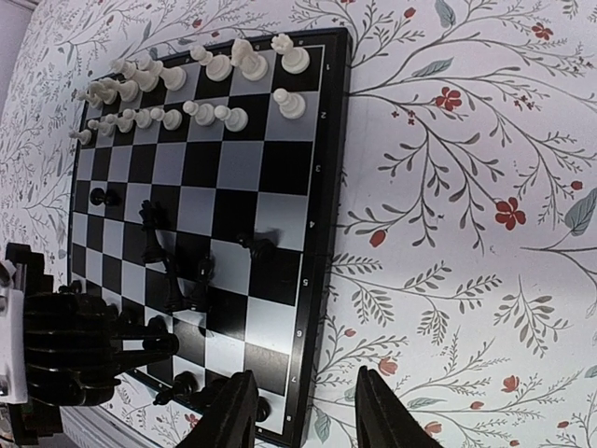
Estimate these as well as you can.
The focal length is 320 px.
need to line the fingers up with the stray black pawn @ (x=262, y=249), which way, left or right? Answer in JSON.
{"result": "left"}
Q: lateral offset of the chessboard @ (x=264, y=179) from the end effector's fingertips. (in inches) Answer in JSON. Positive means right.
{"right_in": -0.9}
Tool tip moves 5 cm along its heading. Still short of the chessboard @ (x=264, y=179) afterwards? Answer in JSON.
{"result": true}
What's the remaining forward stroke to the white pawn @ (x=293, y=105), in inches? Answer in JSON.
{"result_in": 4.9}
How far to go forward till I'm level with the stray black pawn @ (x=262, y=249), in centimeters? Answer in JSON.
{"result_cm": 9.0}
